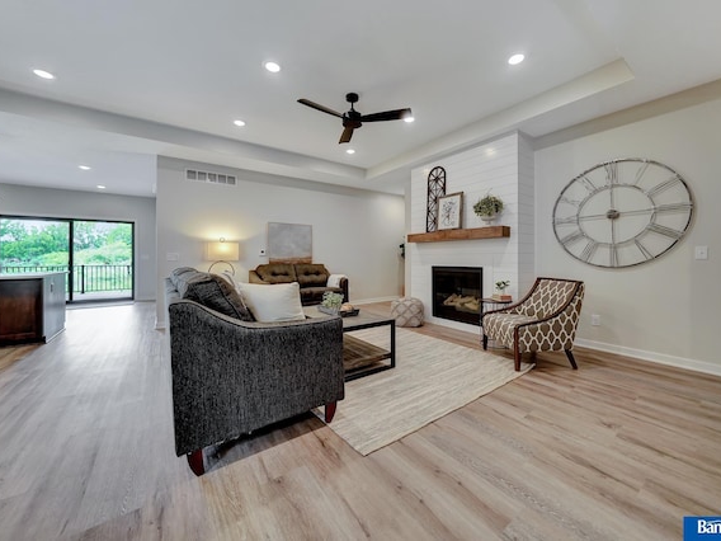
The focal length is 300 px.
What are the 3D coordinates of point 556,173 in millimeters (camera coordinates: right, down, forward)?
(2548, -1256, 3798)

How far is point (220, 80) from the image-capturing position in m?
3.19

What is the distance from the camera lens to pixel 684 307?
9.32 feet

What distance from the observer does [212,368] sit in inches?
60.2

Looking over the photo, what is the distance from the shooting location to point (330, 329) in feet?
6.28

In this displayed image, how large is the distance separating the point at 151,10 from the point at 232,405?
2.90m

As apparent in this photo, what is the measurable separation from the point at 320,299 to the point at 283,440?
151 inches

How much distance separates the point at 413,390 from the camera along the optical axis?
241 centimetres

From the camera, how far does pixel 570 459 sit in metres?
1.57

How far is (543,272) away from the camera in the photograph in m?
3.95

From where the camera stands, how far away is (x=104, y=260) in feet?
27.0

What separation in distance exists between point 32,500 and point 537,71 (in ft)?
15.4

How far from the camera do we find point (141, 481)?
149cm

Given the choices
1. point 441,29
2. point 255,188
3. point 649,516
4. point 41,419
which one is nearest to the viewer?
point 649,516

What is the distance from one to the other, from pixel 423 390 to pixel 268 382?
4.23ft

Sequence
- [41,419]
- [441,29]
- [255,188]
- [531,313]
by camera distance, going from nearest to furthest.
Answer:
[41,419], [441,29], [531,313], [255,188]

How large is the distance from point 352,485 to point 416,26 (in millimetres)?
3201

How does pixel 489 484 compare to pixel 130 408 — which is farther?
pixel 130 408

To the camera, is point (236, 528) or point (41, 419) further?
point (41, 419)

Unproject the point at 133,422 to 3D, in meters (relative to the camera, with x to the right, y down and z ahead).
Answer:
(-1.49, 1.01, 2.05)

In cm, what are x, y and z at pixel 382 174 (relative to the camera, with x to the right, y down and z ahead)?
(45, -188, 589)

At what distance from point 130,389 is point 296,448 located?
1.75 meters

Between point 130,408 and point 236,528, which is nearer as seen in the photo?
point 236,528
